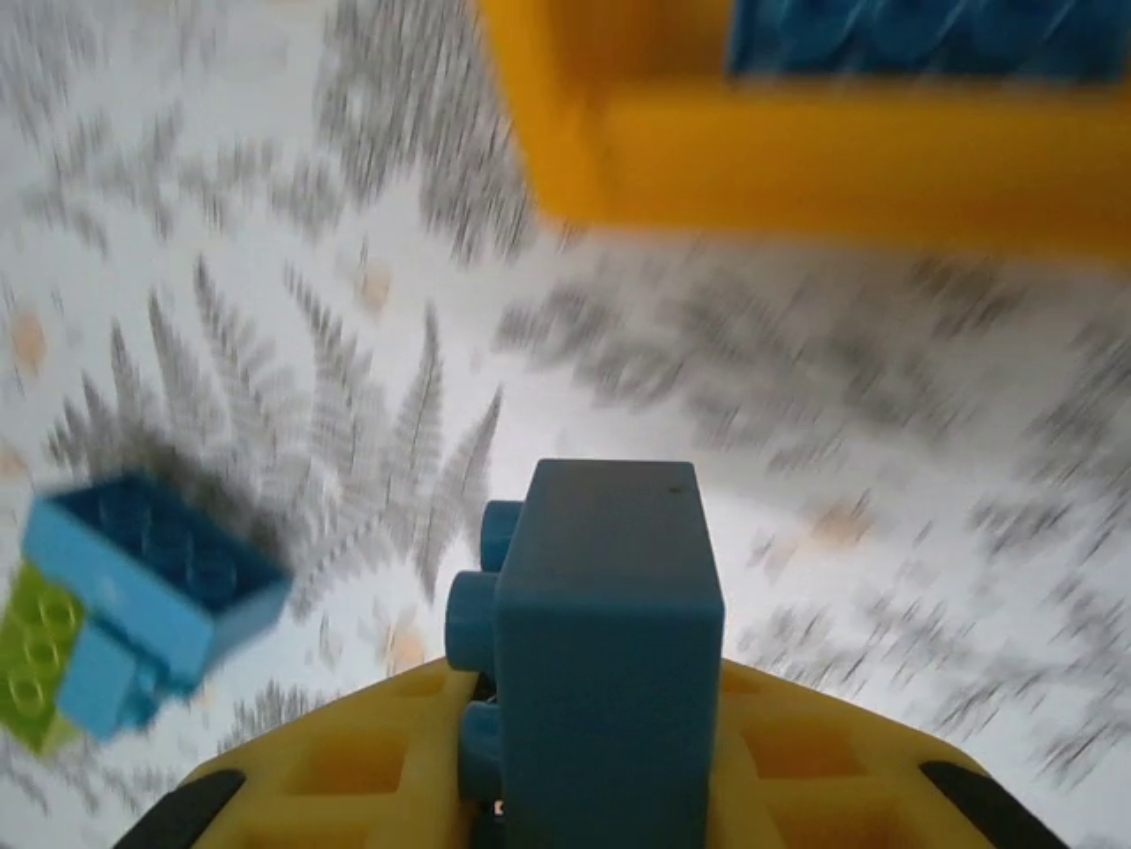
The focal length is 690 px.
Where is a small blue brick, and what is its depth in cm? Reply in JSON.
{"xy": [154, 570], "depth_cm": 17.8}
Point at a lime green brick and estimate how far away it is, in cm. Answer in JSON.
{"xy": [41, 623], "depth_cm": 20.7}
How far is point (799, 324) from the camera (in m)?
0.152
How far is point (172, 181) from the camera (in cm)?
19.1
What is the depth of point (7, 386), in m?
0.220
